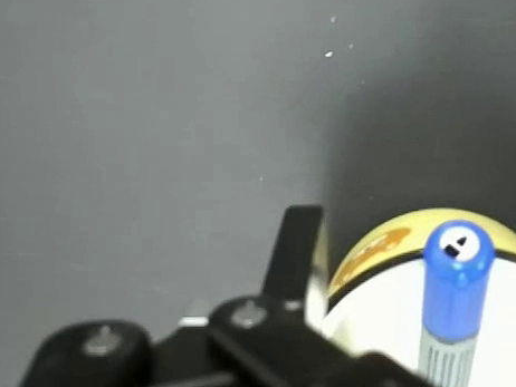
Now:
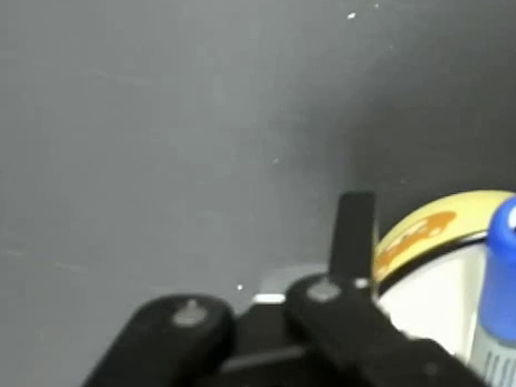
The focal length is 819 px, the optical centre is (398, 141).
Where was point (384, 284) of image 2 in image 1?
[337, 295]
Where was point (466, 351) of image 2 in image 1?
[410, 350]
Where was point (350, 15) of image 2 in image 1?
[326, 50]
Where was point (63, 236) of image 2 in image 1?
[67, 239]
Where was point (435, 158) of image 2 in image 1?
[398, 178]
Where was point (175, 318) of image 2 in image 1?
on the gripper
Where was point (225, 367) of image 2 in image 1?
on the gripper
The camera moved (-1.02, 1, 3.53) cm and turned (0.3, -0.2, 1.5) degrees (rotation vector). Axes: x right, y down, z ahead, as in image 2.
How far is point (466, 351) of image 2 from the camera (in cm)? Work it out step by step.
Same point in image 1: (410, 350)
Lens distortion: small
Corrected for the turn = (410, 350) rotated by (-0.3, 0.2, -1.5) degrees = (418, 354)
Shift in x = 418 - 466 = -48 px
Pixels from centre = 418 - 398 = 20 px
Depth = (focal length × move right - pixels from centre × move ahead) / shift = (819 × (-1.02) - 20 × 3.53) / (-48) = (-835.38 - 70.6) / (-48) = -905.98 / (-48) = 18.9 cm
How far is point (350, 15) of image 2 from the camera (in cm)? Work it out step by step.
Same point in image 1: (326, 50)
Lens distortion: small
Corrected for the turn = (326, 50) rotated by (-0.3, 0.2, -1.5) degrees = (327, 56)
Shift in y = 56 - 15 = 41 px
Pixels from centre = 56 - 141 = -85 px
Depth = (focal length × move down - pixels from centre × move ahead) / shift = (819 × 1 - (-85) × 3.53) / 41 = (819 - (-300.05)) / 41 = 1119.05 / 41 = 27.3 cm
